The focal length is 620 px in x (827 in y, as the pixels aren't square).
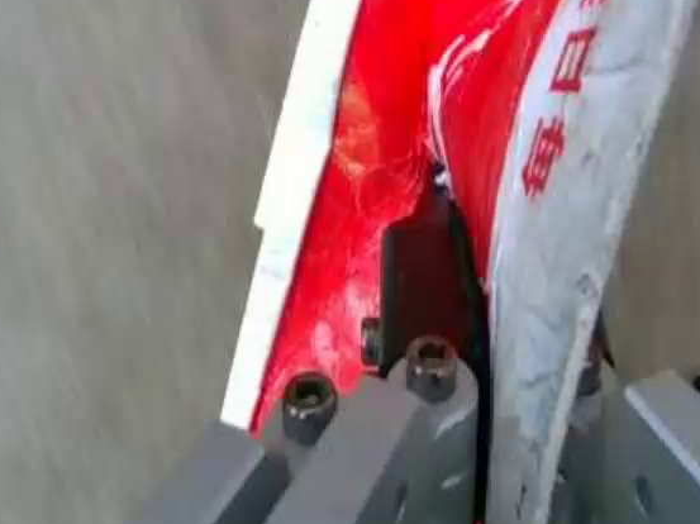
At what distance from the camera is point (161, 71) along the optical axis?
25.7 cm

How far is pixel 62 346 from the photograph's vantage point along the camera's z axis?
0.25 meters

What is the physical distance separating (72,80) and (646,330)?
23.8 cm

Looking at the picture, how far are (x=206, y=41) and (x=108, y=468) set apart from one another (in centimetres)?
12.9

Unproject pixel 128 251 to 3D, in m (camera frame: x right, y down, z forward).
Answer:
(-0.086, -0.004, 0.251)

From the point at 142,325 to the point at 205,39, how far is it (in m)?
0.09

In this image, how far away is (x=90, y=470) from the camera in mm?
244

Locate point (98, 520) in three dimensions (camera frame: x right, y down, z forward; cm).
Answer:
(-9.1, 7.1, 24.0)

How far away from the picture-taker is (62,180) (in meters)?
0.27

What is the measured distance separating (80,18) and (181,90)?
0.06m

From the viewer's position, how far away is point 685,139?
0.19 m

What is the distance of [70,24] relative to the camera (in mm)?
274

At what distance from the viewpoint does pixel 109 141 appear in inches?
10.24

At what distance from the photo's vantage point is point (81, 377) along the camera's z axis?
25.0cm

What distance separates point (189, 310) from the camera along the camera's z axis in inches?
9.41

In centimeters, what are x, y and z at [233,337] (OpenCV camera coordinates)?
(-4.2, 2.0, 23.2)
